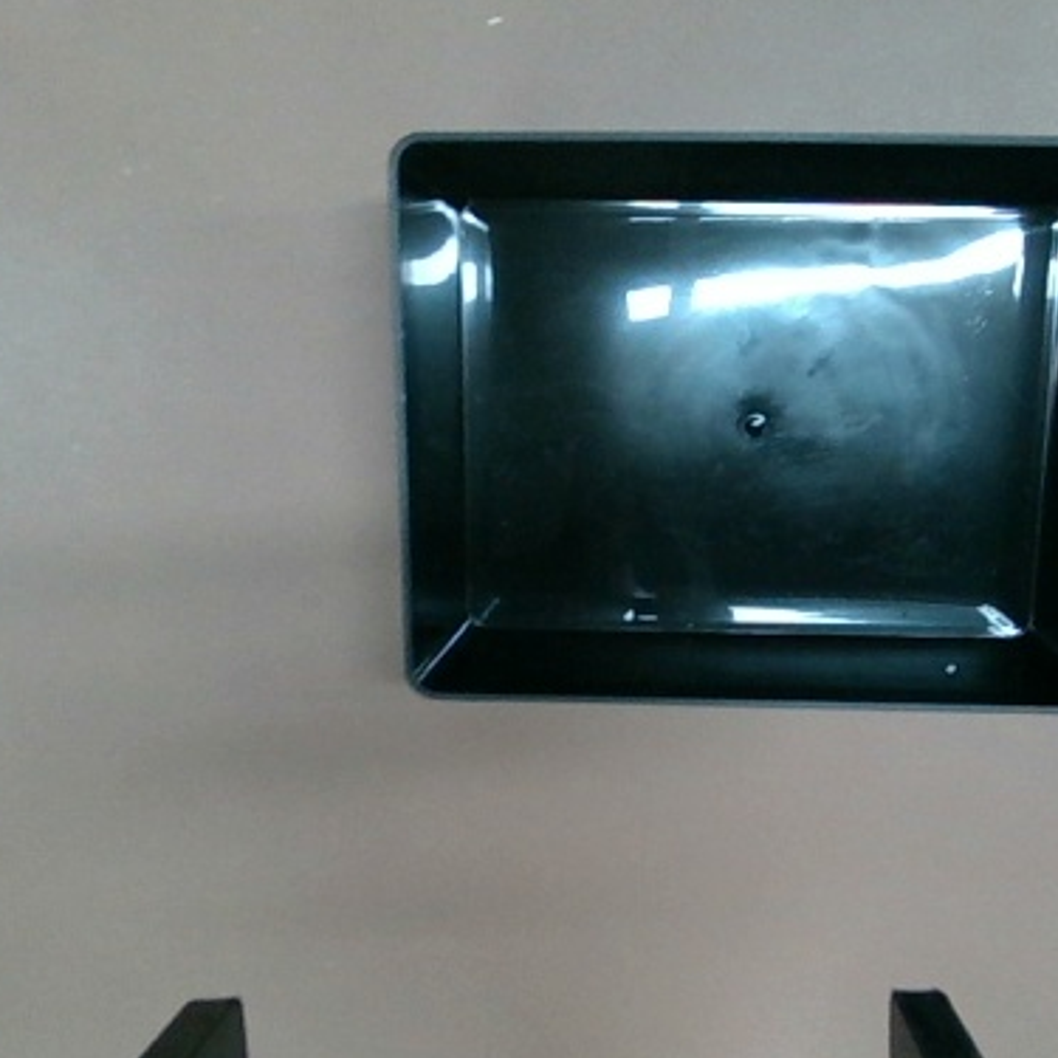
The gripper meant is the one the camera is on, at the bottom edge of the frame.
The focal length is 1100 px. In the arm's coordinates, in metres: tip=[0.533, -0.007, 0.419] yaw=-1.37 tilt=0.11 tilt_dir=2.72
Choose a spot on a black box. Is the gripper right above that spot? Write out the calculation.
Black box: pixel (777, 410)
Going straight down, the gripper lands at: (663, 568)
Offset right in the image ≈ 0.060 m
Offset up in the image ≈ 0.082 m
Image right, in the arm's axes = (cos(yaw), sin(yaw)) = (cos(-1.37), sin(-1.37)) = (0.199, -0.980)
Image up, in the arm's axes = (-sin(yaw), cos(yaw)) = (0.980, 0.199)
Move = offset right * image right + offset up * image up = 0.060 * (0.199, -0.980) + 0.082 * (0.980, 0.199) = (0.092, -0.042) m
Goal = tip + move = (0.533, -0.007) + (0.092, -0.042) = (0.625, -0.049) m
Length of the move = sqrt(0.092^2 + (-0.042)^2) = 0.101 m
Lined up (within 0.02 m)? 0.101 >= 0.02, so no
